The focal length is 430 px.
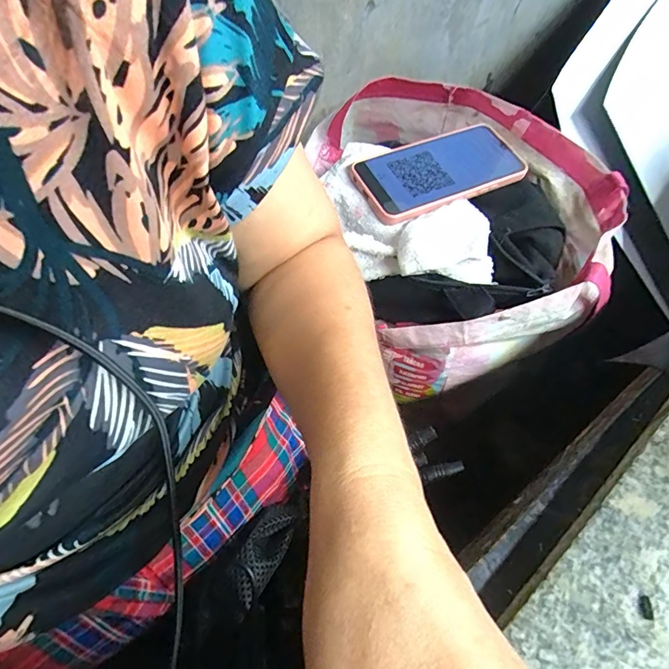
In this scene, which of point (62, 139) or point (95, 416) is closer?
point (62, 139)

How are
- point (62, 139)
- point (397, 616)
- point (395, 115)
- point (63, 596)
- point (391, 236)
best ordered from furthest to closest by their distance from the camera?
1. point (395, 115)
2. point (391, 236)
3. point (63, 596)
4. point (62, 139)
5. point (397, 616)

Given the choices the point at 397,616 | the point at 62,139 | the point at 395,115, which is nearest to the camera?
the point at 397,616

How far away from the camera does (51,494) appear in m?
0.217

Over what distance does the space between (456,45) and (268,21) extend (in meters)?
0.614

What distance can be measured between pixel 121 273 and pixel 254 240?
3.30 inches

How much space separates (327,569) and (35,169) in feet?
0.559

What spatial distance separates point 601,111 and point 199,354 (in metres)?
0.650

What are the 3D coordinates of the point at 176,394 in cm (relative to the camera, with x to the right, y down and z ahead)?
(-8.9, 3.4, 24.3)

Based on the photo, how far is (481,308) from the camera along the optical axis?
13.66 inches

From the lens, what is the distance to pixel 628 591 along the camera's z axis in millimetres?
194

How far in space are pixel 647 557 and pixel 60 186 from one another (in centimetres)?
30.0

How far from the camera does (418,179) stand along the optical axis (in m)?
0.405

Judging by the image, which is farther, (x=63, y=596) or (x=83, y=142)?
(x=63, y=596)

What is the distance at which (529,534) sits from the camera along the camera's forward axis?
224 millimetres

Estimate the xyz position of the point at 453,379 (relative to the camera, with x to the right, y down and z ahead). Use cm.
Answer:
(11.3, 4.2, 40.6)

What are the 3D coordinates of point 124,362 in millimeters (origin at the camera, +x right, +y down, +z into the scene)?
(-101, 14, 206)

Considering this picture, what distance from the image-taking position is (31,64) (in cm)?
14.1

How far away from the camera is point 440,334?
36.2 cm

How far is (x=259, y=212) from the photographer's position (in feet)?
0.780

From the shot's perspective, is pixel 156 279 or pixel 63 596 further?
pixel 63 596

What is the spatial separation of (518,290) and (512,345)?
0.055 metres

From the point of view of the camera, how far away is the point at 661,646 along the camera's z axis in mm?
183
